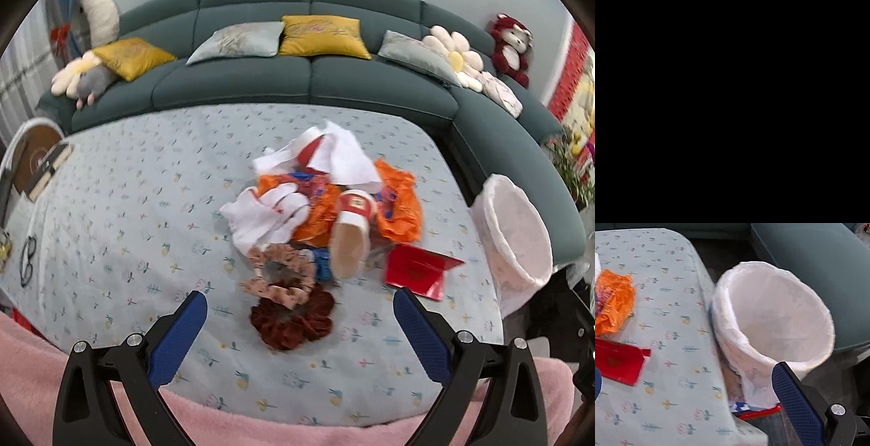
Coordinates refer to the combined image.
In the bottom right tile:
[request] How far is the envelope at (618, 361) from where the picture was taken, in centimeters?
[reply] 27.8 centimeters.
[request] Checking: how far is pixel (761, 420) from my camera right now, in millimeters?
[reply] 737 millimeters.
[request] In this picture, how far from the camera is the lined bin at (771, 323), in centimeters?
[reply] 56.2 centimeters.
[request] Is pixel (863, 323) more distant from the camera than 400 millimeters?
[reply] Yes.
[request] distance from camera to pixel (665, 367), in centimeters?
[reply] 29.8 centimeters.
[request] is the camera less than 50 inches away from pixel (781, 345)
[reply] Yes.
